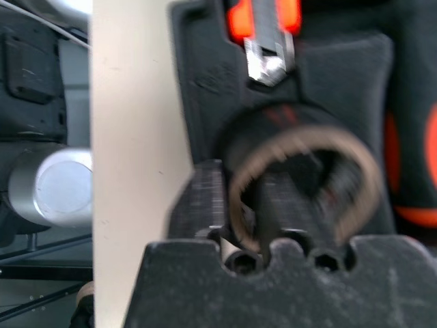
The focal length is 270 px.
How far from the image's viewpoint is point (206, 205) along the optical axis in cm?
6.9

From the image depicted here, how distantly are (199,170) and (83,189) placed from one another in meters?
0.243

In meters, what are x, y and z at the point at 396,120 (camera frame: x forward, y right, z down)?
(0.104, 0.069, -0.016)

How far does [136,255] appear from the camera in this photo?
0.476ft

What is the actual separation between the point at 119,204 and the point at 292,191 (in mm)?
103

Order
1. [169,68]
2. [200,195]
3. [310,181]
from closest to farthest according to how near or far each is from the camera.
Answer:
[200,195] < [310,181] < [169,68]

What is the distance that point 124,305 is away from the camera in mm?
147

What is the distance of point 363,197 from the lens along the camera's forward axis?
0.296 feet

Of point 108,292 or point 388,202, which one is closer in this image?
point 388,202

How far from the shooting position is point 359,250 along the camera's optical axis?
2.16 inches

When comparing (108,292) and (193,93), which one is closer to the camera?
(193,93)

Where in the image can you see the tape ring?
(301, 185)

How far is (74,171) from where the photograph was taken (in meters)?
0.289

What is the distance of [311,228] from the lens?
0.063 m

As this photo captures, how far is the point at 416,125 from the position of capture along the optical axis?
0.101m

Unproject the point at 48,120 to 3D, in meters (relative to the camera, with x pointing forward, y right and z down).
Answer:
(0.300, -0.188, -0.046)

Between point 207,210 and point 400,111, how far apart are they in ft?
0.283

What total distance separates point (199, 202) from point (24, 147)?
0.992 feet
